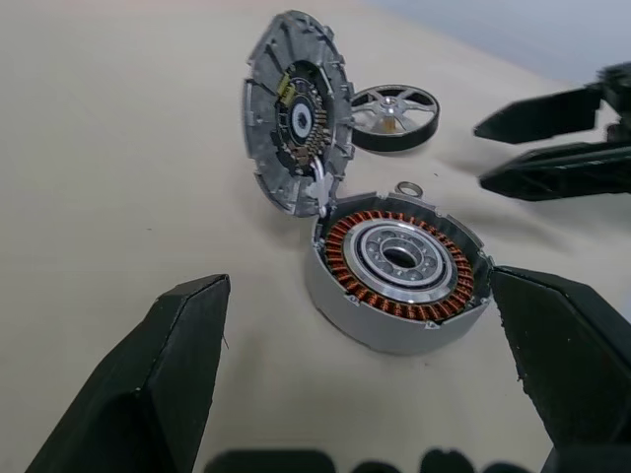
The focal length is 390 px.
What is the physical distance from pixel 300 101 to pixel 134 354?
0.414 ft

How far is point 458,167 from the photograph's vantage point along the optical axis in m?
0.29

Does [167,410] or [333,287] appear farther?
[333,287]

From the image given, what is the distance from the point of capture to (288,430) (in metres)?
0.14

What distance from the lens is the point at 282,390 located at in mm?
147

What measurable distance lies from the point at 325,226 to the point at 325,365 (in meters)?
0.06

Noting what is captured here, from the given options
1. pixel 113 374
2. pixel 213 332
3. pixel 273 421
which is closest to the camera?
pixel 113 374

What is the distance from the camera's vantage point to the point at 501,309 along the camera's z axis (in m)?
0.10

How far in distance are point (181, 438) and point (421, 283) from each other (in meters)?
0.12

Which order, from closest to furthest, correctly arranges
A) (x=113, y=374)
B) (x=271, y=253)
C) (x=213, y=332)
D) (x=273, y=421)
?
(x=113, y=374) → (x=213, y=332) → (x=273, y=421) → (x=271, y=253)

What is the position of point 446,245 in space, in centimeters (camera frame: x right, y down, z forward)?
(6.3, 0.2, 18.9)

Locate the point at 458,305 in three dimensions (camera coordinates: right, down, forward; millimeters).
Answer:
(59, 27, 163)

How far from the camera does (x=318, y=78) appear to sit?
0.17 m

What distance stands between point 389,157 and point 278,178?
0.15 metres

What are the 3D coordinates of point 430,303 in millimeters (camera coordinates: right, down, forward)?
(47, 25, 161)

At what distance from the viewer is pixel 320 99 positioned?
0.577ft

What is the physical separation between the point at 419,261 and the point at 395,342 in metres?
0.04

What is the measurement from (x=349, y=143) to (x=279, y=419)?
129 millimetres

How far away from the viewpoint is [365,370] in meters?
0.16

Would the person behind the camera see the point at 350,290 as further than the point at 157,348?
Yes

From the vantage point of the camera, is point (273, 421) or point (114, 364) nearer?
point (114, 364)

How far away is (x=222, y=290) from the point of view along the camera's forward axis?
0.10 meters

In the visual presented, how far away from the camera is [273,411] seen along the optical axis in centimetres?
14.0
